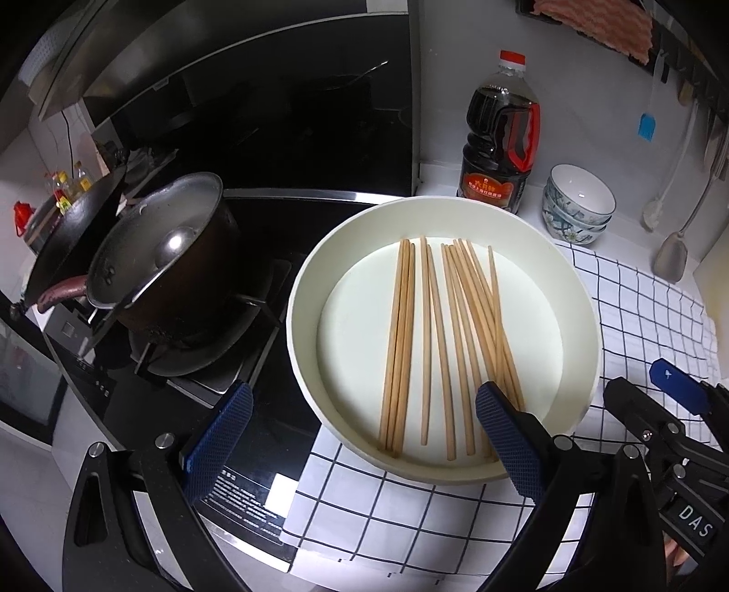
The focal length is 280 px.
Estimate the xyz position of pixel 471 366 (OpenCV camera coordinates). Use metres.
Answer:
(0.102, 0.059, 0.250)

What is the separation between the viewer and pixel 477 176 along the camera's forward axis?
1.061 ft

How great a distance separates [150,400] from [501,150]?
0.55 metres

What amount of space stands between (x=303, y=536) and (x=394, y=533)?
0.08 m

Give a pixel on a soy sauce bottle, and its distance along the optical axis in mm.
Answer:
(499,141), 277 mm

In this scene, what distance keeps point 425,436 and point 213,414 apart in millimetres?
189

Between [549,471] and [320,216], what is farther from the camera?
[320,216]

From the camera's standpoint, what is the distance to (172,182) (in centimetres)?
27.4

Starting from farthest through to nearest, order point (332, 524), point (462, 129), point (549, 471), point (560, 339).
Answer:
point (462, 129) > point (560, 339) > point (332, 524) > point (549, 471)

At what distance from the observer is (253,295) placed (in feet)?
0.92

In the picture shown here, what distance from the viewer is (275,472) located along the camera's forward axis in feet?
0.74

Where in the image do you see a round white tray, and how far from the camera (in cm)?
[303,292], 25.5 cm

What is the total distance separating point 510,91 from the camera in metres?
0.23

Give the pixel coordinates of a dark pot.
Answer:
(164, 264)

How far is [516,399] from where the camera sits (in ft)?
0.73

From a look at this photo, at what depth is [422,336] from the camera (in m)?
0.27

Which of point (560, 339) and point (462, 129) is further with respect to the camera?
point (462, 129)

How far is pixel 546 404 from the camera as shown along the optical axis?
217 millimetres

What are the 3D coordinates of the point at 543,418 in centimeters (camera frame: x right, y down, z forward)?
(16.8, 10.8, 20.9)

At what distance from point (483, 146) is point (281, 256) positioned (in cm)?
31.1
